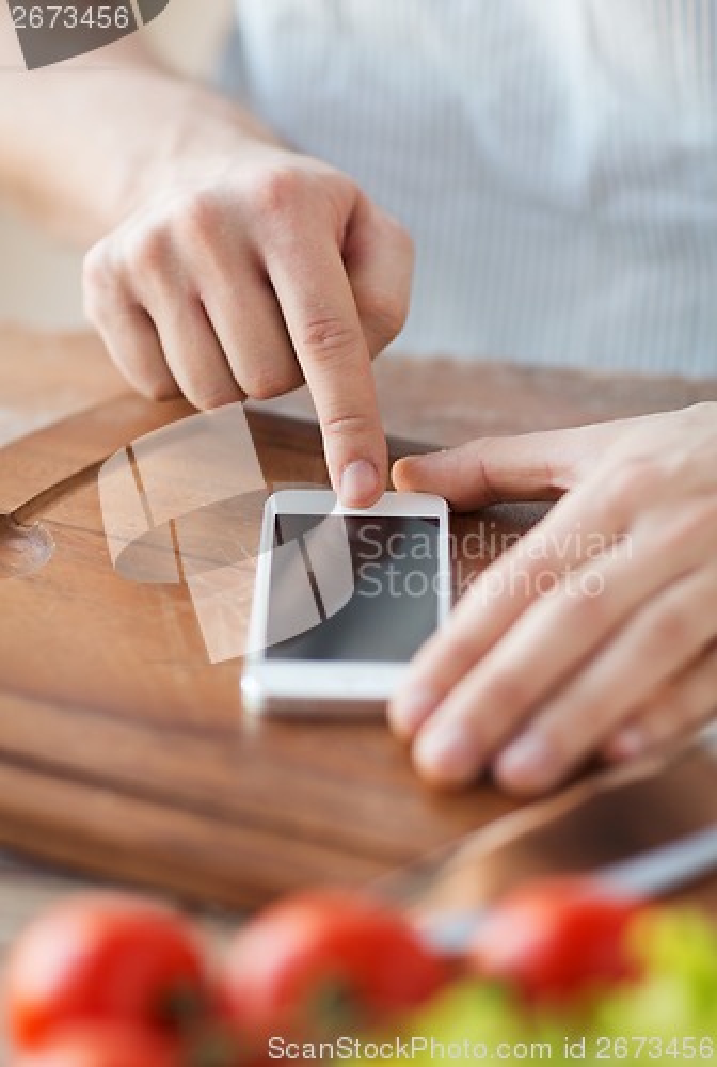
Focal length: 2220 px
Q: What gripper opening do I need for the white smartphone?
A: I'd estimate 5.9 centimetres.
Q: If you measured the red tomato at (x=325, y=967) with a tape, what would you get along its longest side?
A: It measures roughly 5.1 centimetres.
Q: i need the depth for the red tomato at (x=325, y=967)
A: I'd estimate 51.6 centimetres.
